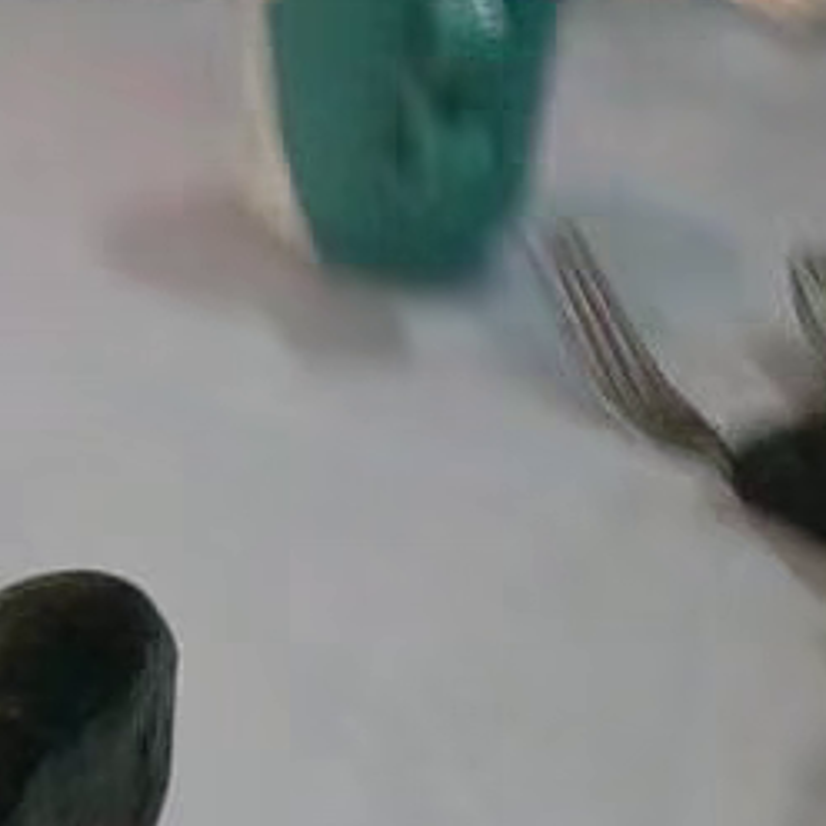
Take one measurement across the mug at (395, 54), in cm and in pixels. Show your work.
Real size ≈ 7.0 cm
Endpoints: (260, 28), (545, 83)
Apparent size = √((545 - 260)² + (83 - 28)²) = 290 px
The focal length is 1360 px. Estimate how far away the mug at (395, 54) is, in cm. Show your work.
Depth = focal length × real size / apparent size = 1360 × 7.0 / 290 = 32.8 cm
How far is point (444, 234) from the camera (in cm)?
34.7
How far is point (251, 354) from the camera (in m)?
0.318
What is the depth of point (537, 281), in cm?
37.6
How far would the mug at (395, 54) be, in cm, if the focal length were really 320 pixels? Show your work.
Depth = focal length × real size / apparent size = 320 × 7.0 / 290 = 7.7 cm
